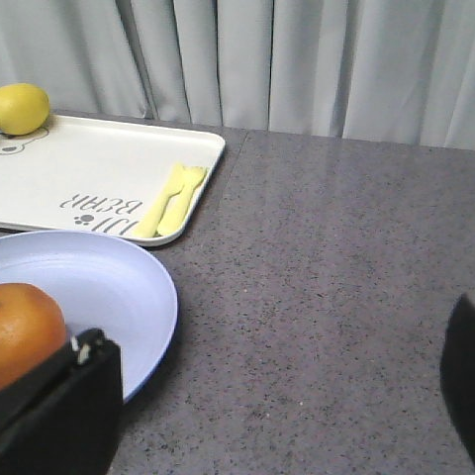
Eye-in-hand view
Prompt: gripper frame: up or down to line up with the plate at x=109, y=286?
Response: down

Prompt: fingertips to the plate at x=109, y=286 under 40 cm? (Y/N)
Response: Y

